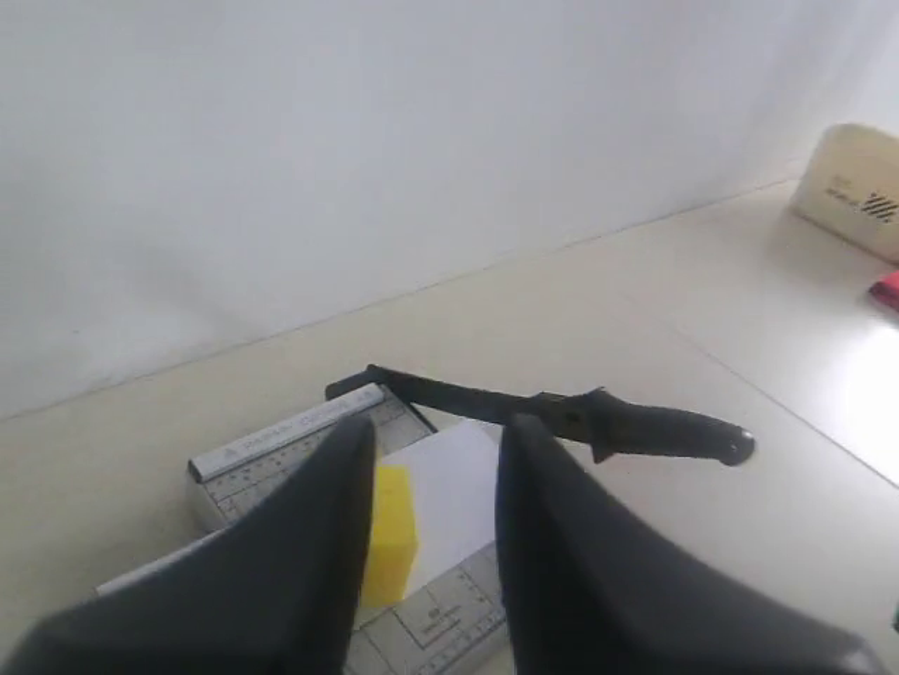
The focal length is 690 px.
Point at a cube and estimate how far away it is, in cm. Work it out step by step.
Pixel: (391, 547)
Opposite edges: (384, 606), (402, 466)
Apparent size = √((402 - 384)² + (606 - 466)²) = 141 px
Real size ≈ 8.7 cm
Depth = focal length × real size / apparent size = 690 × 8.7 / 141 = 42.6 cm
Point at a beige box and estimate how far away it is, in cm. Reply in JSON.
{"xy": [850, 190], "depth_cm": 112.4}
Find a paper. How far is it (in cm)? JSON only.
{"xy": [453, 485], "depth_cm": 53.2}
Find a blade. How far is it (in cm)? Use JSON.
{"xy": [562, 412], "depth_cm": 46.1}
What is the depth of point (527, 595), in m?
0.097
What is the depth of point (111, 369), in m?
0.580
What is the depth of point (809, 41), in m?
0.978
